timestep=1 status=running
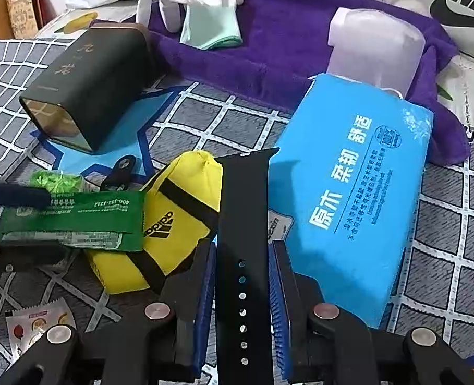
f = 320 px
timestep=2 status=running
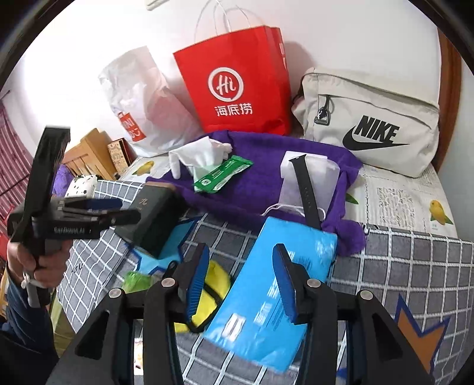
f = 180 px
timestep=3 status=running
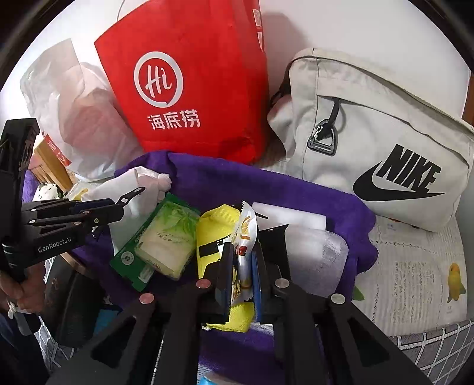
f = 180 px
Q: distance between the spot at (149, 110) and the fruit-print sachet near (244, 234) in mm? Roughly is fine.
237 millimeters
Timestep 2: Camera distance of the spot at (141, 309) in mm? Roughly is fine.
62 millimeters
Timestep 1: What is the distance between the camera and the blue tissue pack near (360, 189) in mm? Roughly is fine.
152 millimeters
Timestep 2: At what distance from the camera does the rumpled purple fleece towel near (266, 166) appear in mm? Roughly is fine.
359 millimeters
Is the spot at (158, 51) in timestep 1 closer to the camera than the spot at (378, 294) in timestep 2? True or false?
false
